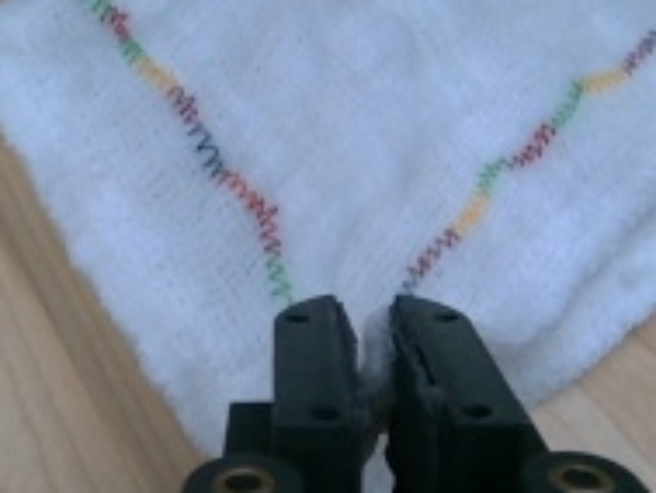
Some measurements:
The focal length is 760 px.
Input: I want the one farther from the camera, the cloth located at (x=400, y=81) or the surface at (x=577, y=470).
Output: The cloth located at (x=400, y=81).
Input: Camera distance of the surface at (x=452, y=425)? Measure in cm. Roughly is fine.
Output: 7 centimetres.
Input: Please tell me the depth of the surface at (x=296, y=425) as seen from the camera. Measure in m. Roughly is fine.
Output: 0.07 metres.
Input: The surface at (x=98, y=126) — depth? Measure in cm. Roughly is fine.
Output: 14 centimetres.
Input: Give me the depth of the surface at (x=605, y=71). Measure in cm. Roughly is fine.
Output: 17 centimetres.
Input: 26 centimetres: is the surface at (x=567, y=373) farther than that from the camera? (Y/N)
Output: N.
